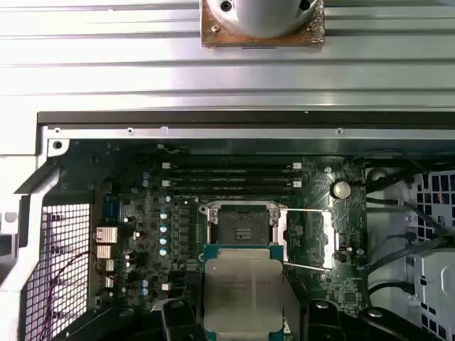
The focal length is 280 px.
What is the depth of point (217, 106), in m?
0.360
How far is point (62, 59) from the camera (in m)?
0.362
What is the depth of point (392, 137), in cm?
18.2
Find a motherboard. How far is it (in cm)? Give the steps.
Position in the image: (171, 202)
Edges: (97, 229), (366, 235)
Apparent span = √((366 − 97)² + (235 − 229)²) = 269 px
Physical span ≈ 29.9 cm
Distance = focal length × physical span ÷ apparent span = 280 × 29.9 ÷ 269 = 31.1 cm
